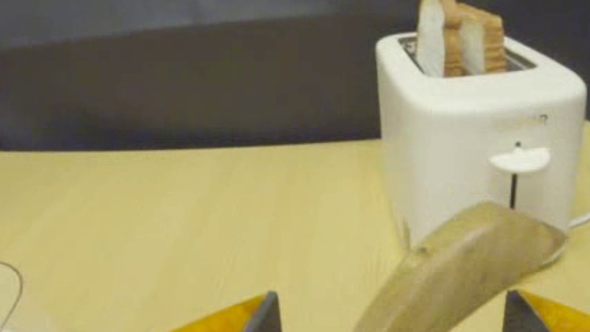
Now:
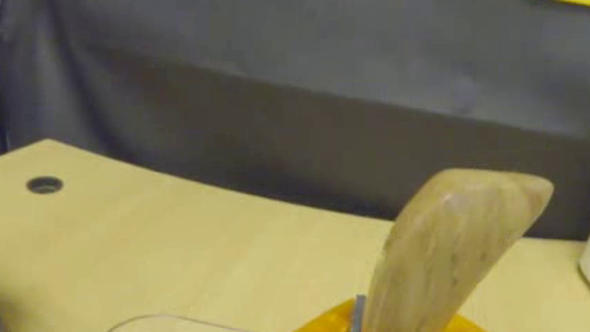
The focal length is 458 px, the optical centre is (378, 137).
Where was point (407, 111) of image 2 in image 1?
[165, 35]
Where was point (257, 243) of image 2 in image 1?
[60, 192]
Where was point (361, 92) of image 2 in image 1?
[124, 29]
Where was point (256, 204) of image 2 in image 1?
[76, 158]
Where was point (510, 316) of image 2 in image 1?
[260, 225]
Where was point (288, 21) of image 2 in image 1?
out of view
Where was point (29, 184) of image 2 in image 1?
out of view
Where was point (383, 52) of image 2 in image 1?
out of view
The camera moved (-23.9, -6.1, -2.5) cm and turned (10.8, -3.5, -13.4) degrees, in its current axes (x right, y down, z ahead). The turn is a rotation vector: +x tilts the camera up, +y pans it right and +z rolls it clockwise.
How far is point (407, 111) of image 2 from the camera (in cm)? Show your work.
Match in image 1: (165, 35)
Lens distortion: too large to triangulate
Depth ≈ 57.4 cm
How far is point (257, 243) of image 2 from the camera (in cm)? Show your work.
Match in image 1: (60, 192)
Lens distortion: too large to triangulate
Depth ≈ 48.6 cm
